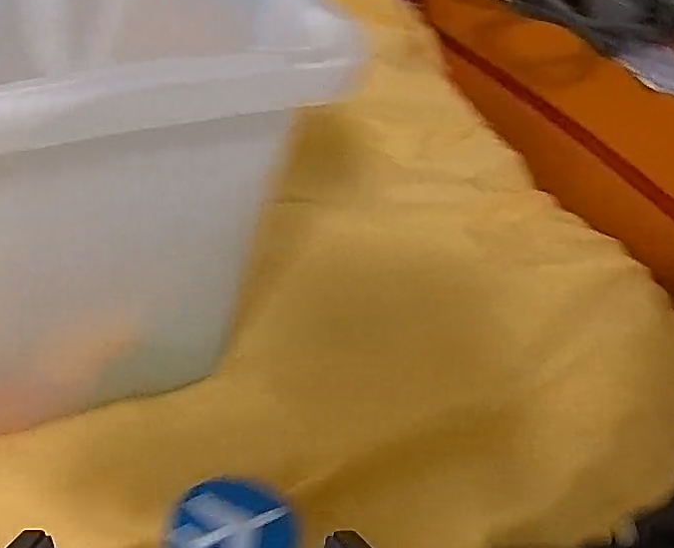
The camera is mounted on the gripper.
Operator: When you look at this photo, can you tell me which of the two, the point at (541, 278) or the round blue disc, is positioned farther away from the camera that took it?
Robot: The point at (541, 278).
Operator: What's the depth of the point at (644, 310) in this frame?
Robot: 31.7 cm.
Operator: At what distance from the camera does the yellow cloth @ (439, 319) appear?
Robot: 29.8 cm.
